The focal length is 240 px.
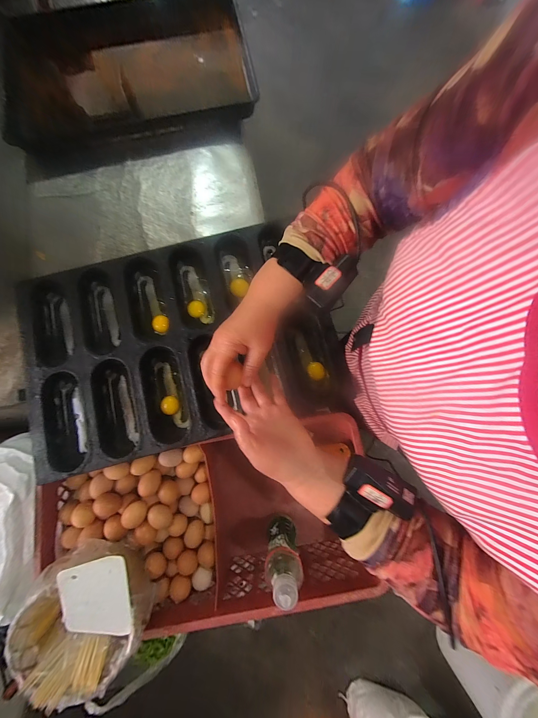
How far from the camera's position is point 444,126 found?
192 millimetres

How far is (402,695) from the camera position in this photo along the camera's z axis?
2.975ft

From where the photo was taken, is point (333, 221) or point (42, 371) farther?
point (42, 371)

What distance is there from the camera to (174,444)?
448 mm

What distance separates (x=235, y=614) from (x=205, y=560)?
11.3cm

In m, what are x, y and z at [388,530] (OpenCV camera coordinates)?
(0.120, 0.171, 0.244)

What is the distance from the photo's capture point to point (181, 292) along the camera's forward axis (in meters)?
0.521

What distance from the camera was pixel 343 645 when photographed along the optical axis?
107.0 cm

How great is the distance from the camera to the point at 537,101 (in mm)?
136

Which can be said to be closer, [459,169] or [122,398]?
[459,169]

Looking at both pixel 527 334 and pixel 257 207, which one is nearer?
pixel 527 334

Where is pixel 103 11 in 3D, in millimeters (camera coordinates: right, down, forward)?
(-448, -941, 660)

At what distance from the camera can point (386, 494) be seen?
0.779ft

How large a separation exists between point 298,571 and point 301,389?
334 mm

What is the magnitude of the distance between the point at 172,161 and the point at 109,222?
0.216 m

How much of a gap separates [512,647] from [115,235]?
0.830 m

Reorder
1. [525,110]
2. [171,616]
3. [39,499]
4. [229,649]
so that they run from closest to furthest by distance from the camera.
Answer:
[525,110] → [171,616] → [39,499] → [229,649]

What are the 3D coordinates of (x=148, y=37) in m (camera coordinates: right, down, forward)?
(-0.358, -0.957, 0.724)

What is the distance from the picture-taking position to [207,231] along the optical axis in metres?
0.565

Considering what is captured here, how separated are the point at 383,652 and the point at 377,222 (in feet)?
5.472

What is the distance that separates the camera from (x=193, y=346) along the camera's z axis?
0.480m

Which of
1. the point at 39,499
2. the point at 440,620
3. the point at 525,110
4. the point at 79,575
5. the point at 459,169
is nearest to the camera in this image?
the point at 525,110

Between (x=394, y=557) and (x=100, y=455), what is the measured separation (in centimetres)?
47.4
